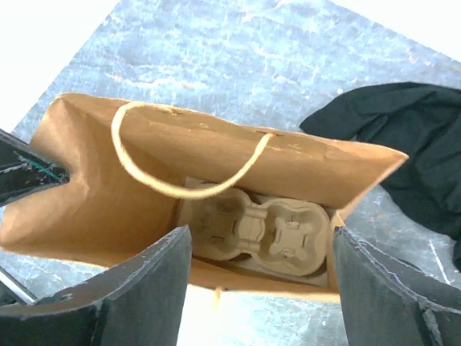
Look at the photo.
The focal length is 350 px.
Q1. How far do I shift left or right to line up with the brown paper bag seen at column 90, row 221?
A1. left: 6 inches

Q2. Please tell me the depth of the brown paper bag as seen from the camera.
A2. 13 inches

